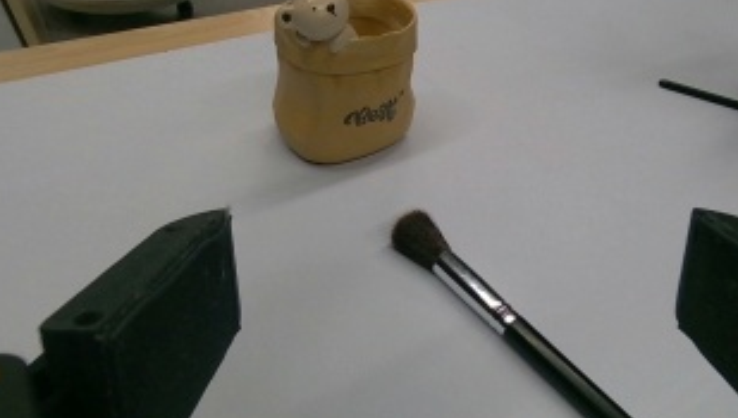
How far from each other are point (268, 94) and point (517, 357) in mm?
244

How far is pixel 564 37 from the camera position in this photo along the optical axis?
0.447 m

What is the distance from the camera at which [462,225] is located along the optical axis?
0.901ft

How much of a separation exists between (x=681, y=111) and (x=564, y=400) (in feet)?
0.871

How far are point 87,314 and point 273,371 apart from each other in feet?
0.516

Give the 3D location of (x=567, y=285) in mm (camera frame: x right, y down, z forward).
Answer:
(96, 37, 246)

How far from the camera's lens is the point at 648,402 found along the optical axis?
0.202 metres

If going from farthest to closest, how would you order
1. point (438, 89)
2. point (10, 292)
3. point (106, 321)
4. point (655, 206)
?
point (438, 89)
point (655, 206)
point (10, 292)
point (106, 321)

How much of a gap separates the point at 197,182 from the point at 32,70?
226mm

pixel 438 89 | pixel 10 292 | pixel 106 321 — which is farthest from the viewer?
pixel 438 89

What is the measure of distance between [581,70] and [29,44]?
132.9 centimetres

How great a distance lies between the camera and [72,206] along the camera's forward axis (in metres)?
0.281

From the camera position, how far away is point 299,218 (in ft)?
0.906

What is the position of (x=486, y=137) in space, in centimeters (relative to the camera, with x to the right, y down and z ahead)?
(7.6, -4.7, 33.3)

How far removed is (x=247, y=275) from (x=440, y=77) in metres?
0.221

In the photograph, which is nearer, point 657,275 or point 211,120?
point 657,275

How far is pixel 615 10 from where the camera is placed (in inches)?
19.37

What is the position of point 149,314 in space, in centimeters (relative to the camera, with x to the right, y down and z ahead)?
(-2.8, 1.3, 6.9)

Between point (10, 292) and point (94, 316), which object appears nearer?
point (94, 316)

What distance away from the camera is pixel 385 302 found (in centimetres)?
23.8

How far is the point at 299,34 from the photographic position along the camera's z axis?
0.254 m

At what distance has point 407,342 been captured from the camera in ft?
0.729

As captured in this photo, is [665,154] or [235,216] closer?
[235,216]
